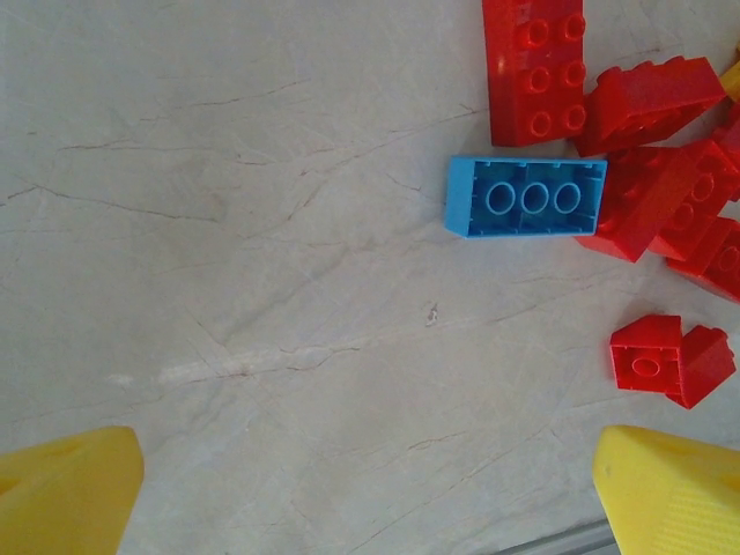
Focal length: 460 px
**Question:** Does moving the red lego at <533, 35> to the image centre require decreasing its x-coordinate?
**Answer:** Yes

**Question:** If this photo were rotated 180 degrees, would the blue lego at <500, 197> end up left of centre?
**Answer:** Yes

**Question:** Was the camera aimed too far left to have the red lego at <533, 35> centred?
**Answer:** Yes

